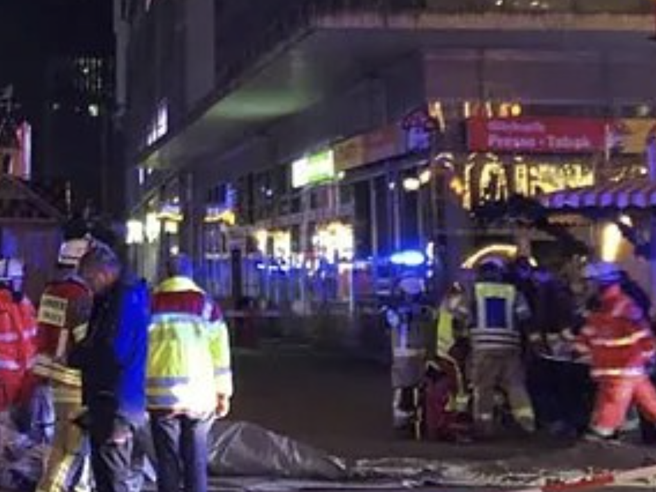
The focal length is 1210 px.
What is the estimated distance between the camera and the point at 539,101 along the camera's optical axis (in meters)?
20.5

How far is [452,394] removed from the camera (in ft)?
38.8

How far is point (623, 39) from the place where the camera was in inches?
780

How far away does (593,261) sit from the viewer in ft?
47.7

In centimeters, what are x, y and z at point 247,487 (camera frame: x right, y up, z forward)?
(-63, -188, 943)

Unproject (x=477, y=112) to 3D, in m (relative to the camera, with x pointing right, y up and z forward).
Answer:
(2.47, 2.21, 20.02)

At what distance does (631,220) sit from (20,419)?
9.70 metres

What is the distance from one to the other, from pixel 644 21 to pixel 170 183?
102 ft

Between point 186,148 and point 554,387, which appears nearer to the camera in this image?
point 554,387

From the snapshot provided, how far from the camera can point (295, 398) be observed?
15.6m

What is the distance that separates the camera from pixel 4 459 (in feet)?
30.8

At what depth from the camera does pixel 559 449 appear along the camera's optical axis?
11.0 metres

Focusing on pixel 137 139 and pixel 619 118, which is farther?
pixel 137 139

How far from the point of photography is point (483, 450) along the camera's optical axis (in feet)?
36.5

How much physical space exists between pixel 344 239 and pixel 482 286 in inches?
502

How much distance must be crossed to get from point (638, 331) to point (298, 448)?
3.33 meters

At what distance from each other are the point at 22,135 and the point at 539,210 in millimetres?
27650

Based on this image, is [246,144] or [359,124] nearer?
[359,124]

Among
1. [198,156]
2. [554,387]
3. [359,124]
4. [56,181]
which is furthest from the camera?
[198,156]

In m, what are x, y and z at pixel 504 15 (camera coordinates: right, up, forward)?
(2.80, 3.65, 19.17)

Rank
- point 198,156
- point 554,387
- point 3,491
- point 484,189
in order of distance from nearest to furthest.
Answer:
point 3,491
point 554,387
point 484,189
point 198,156

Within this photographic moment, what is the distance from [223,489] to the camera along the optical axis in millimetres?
9361

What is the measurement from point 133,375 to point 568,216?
11.5 meters
